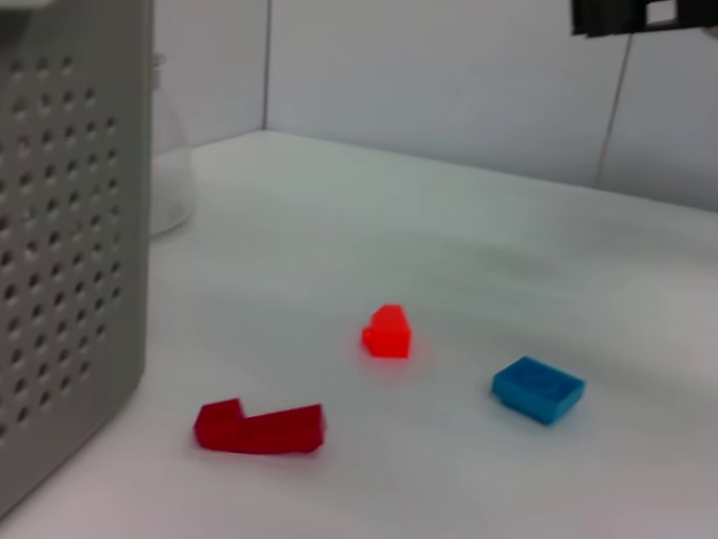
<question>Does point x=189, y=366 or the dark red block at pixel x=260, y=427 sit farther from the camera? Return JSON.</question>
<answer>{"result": "point x=189, y=366"}</answer>
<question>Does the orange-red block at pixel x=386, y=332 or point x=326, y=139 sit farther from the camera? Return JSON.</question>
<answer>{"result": "point x=326, y=139"}</answer>
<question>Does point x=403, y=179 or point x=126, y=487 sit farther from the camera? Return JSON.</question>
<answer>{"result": "point x=403, y=179"}</answer>
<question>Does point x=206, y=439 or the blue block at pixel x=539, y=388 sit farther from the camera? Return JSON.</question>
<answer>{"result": "blue block at pixel x=539, y=388"}</answer>
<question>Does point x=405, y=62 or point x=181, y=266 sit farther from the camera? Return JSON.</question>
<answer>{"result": "point x=405, y=62"}</answer>
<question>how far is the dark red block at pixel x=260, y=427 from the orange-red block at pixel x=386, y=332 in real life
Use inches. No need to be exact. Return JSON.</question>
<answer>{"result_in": 4}</answer>
